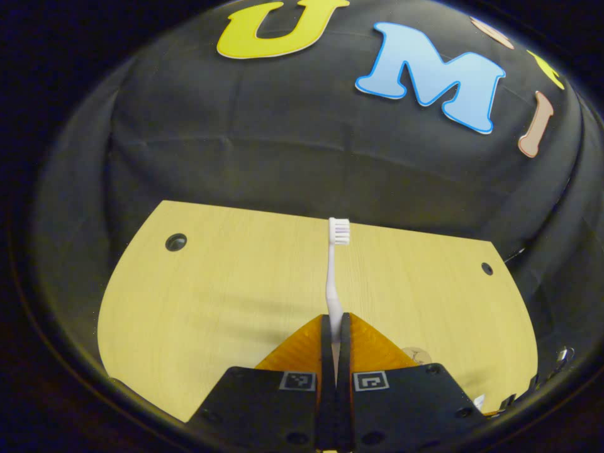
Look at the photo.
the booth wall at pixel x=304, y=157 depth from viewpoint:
17.9 inches
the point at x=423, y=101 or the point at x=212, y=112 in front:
the point at x=423, y=101
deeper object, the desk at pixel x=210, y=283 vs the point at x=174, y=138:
the point at x=174, y=138
